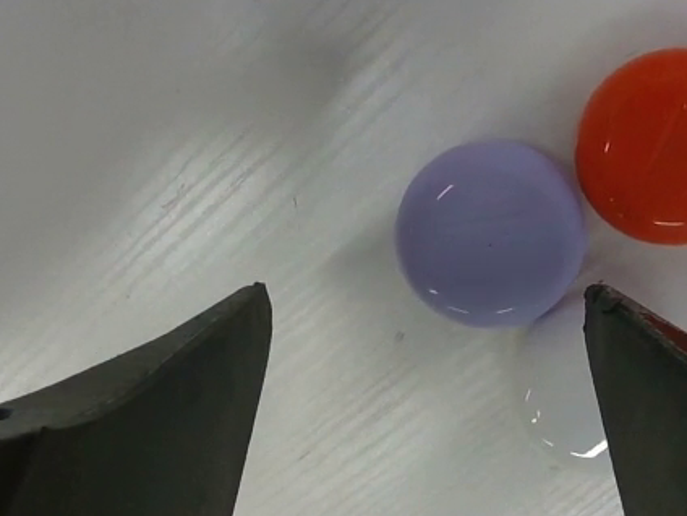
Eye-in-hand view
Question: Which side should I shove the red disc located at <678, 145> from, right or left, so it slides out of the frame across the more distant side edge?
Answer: right

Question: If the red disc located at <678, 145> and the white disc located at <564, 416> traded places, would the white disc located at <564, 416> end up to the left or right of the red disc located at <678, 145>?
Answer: right

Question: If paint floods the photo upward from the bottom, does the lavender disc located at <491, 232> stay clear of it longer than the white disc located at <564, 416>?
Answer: yes

